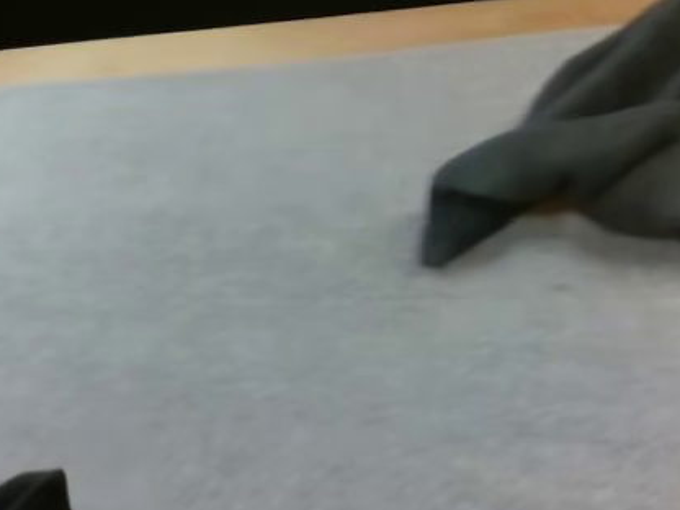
What distance is the surface at [489, 278] from the camera at? Tell me briefly. I'd say 52 centimeters.
need distance the surface at [465, 484] to the surface at [30, 195]
Tell me briefly. My estimate is 43 centimeters.
From this vantage point, how far off is the surface at [85, 368]? Tell me briefly. 60 centimeters from the camera.
Looking at this photo, what's the depth of the surface at [478, 322]? Tell me briefly. Approximately 51 centimeters.
Is the surface at [30, 195] in front of the surface at [662, 375], as seen from the camera? nope
Quick one: depth of the surface at [538, 378]? Tell me briefly. 47 centimeters.
How far off is the surface at [465, 484] from whoever took this picture? Tell me briefly. Roughly 45 centimeters from the viewpoint.
